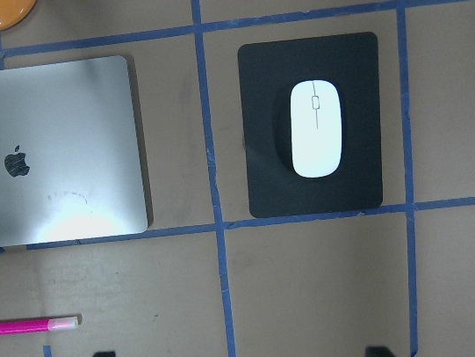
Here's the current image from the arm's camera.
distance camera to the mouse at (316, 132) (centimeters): 47.3
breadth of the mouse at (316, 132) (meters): 0.059
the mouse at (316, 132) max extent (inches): 4.4
